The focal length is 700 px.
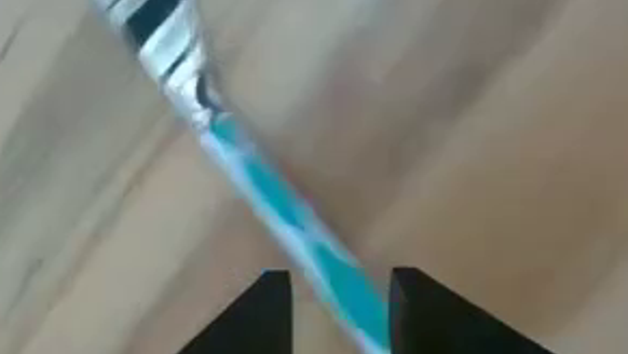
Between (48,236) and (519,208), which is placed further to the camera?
(48,236)

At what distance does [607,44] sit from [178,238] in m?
0.108

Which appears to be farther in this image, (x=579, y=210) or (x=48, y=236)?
(x=48, y=236)

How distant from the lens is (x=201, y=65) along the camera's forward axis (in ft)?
0.554

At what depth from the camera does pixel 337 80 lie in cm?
16.1

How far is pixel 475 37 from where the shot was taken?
0.499ft

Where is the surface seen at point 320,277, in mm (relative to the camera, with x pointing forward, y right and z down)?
(166, 1, 24)

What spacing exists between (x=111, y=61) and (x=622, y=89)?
0.119 meters

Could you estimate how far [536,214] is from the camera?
0.500 feet

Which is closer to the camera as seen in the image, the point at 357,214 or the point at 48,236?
the point at 357,214

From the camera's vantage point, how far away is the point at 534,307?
0.507ft

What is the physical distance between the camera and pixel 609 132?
0.147 m

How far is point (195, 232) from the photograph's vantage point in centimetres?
17.4

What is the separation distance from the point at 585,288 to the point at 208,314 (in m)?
0.089

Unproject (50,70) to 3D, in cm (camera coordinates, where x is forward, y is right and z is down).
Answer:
(18.0, -6.9, -2.8)

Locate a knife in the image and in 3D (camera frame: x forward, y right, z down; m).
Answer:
[182,87], at (0.171, -0.033, -0.022)

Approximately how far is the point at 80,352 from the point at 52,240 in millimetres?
31

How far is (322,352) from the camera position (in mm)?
168
